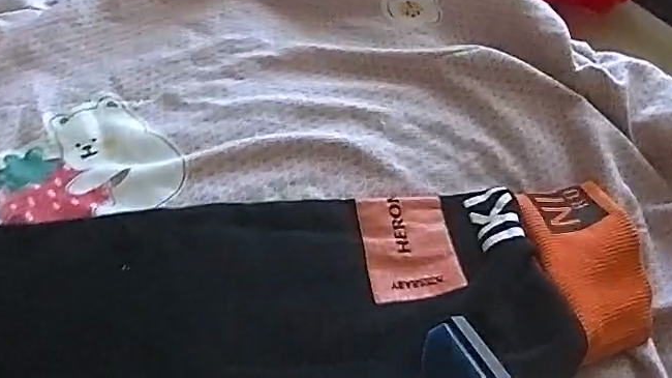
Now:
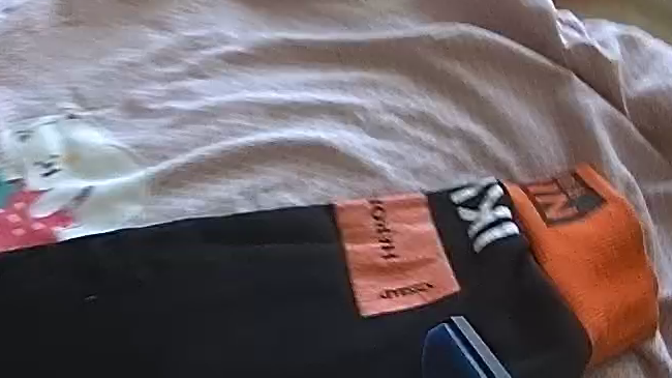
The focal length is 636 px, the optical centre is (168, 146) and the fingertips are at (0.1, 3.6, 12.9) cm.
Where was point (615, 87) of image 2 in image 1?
[622, 112]
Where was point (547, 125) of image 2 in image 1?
[556, 144]
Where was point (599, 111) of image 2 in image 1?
[605, 133]
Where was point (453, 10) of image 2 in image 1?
[474, 32]
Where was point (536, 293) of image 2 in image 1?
[537, 292]
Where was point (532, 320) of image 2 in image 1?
[533, 316]
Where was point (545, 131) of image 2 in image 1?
[554, 148]
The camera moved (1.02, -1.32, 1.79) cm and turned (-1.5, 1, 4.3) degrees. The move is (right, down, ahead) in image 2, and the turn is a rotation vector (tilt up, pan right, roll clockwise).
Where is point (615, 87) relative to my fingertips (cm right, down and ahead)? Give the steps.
In image 1: (622, 112)
Lens distortion: too large to triangulate
Depth by eye ≈ 24.0 cm
Right of the camera ≈ 20.7 cm
Down from the camera ≈ -2.7 cm
Offset = (right, down, depth) − fingertips = (20.7, -2.7, 24.0) − (0.1, 3.6, 12.9) = (20.6, -6.3, 11.1) cm
Is that point where the fingertips would close? no
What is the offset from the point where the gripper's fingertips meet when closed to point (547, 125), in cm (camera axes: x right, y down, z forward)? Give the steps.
In image 1: (556, 144)
Lens distortion: too large to triangulate
Depth by eye ≈ 25.6 cm
Right of the camera ≈ 17.5 cm
Down from the camera ≈ -1.0 cm
Offset = (right, down, depth) − fingertips = (17.5, -1.0, 25.6) − (0.1, 3.6, 12.9) = (17.4, -4.6, 12.7) cm
Is that point where the fingertips would close? no
